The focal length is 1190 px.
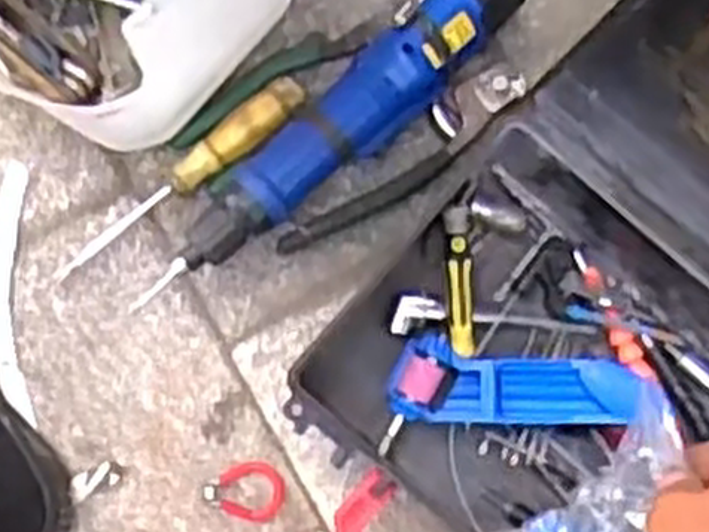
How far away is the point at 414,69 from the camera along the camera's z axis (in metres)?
0.732

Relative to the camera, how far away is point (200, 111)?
737 mm

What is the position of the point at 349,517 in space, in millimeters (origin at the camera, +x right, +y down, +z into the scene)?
(-3, 143, 677)

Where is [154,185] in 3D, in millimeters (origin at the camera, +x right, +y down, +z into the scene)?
(-129, -52, 761)

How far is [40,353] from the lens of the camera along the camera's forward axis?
738 millimetres

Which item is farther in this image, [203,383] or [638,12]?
[203,383]

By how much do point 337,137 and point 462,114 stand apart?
3.59 inches

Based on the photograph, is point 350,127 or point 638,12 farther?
point 350,127

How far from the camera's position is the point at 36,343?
739 millimetres

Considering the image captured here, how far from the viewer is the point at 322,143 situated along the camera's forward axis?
73.1cm

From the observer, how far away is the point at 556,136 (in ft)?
2.288

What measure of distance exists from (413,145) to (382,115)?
56 mm

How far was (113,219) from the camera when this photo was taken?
0.754 metres

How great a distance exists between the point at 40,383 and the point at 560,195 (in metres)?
0.348

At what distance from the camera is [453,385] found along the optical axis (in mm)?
738

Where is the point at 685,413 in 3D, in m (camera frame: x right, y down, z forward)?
(0.212, 0.094, 0.770)

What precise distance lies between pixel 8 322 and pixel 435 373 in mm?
268

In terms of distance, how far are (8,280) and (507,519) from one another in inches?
13.66

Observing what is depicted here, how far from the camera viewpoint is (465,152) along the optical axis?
773mm

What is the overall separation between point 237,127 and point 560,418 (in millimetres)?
268
